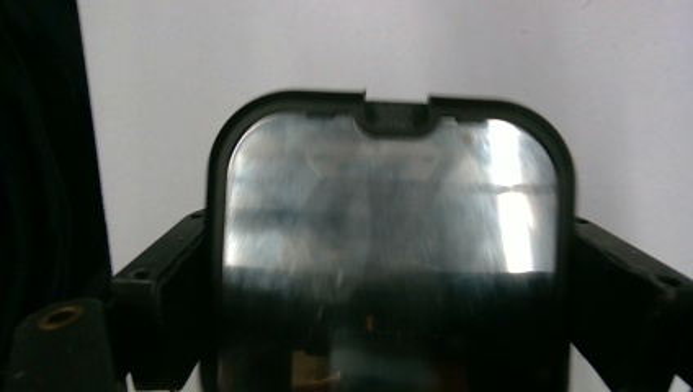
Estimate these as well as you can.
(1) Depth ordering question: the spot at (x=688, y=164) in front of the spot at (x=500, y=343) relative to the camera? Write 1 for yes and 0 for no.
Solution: 0
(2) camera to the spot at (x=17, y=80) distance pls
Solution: about 23.6 centimetres
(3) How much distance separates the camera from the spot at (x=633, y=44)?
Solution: about 16.1 centimetres
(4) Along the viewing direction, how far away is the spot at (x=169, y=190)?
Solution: about 16.1 centimetres
